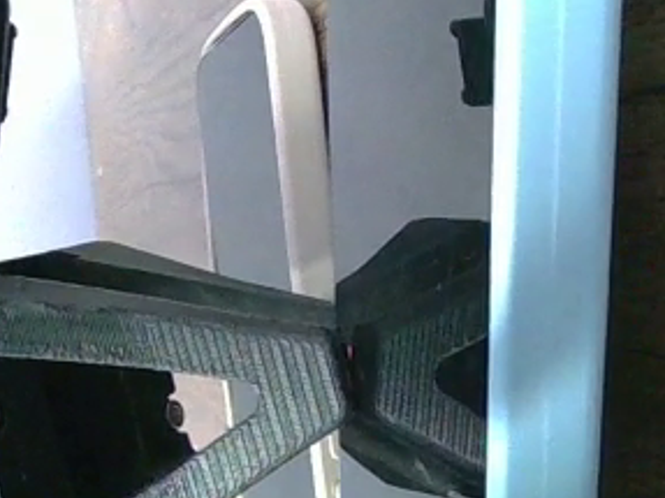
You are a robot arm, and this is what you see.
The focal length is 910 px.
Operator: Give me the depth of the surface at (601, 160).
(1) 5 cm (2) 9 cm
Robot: (2) 9 cm
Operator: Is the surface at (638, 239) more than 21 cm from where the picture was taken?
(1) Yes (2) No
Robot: (2) No
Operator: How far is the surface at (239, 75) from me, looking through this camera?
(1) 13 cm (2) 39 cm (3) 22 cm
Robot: (3) 22 cm
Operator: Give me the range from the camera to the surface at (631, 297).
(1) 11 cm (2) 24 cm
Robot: (1) 11 cm
